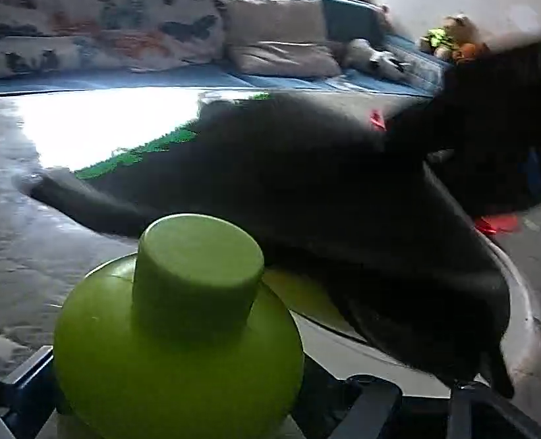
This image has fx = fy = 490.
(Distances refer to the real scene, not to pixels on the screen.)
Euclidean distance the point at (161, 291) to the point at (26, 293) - 7.1 in
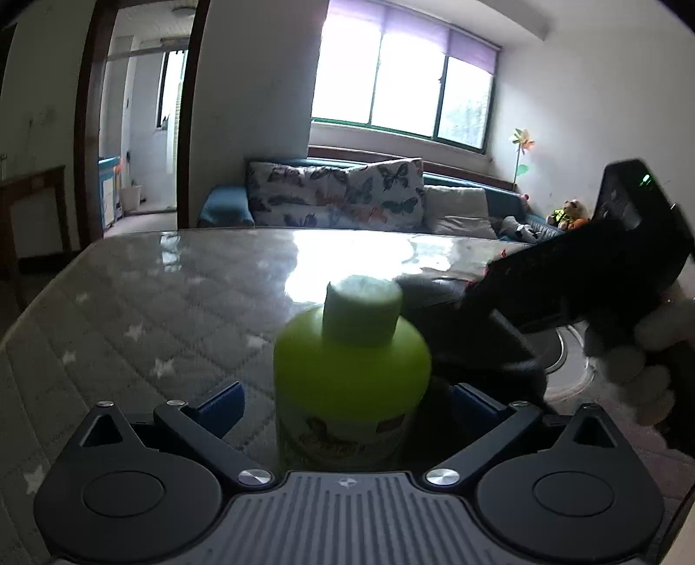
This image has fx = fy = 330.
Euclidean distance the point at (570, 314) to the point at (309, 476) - 6.6 in
